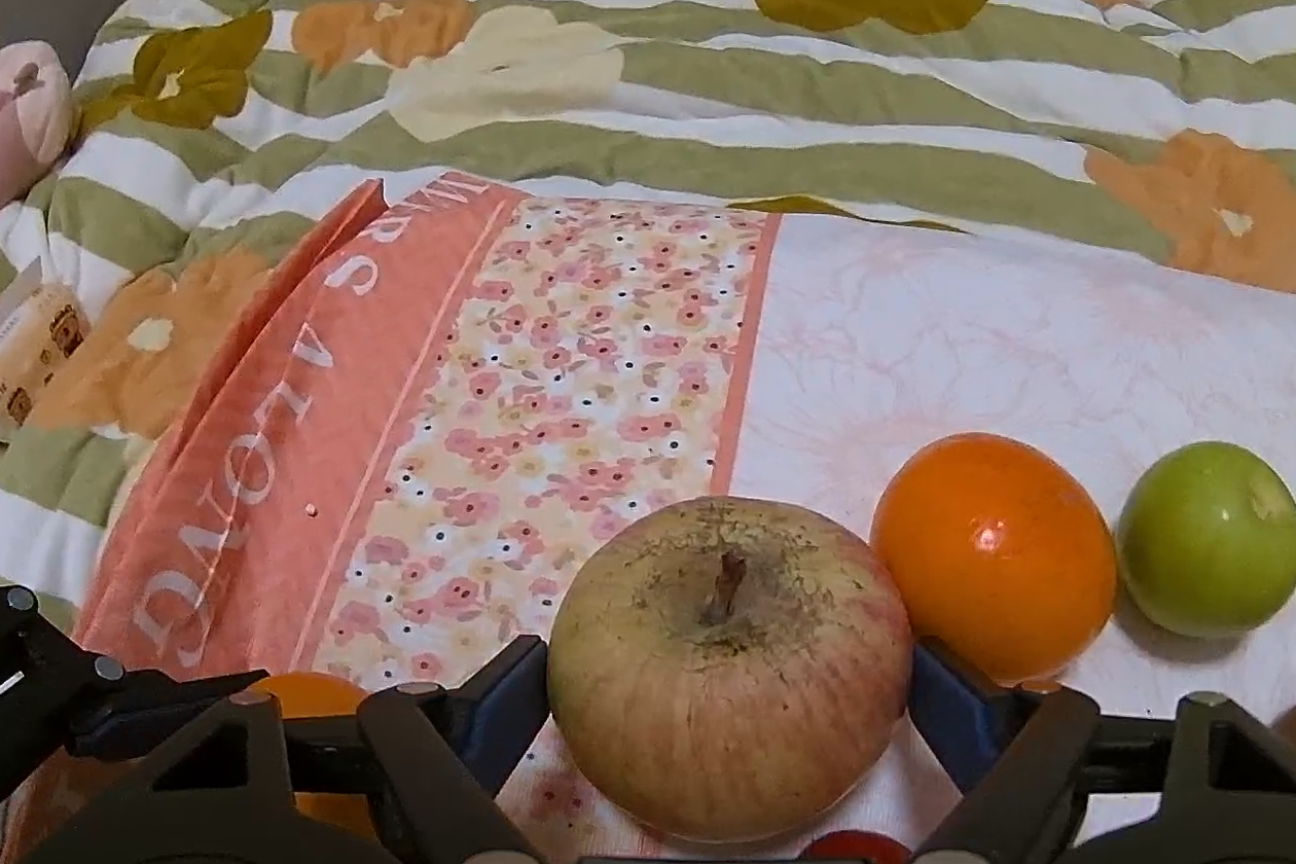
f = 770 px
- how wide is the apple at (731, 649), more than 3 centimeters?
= yep
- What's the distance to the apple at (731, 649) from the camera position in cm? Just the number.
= 12.0
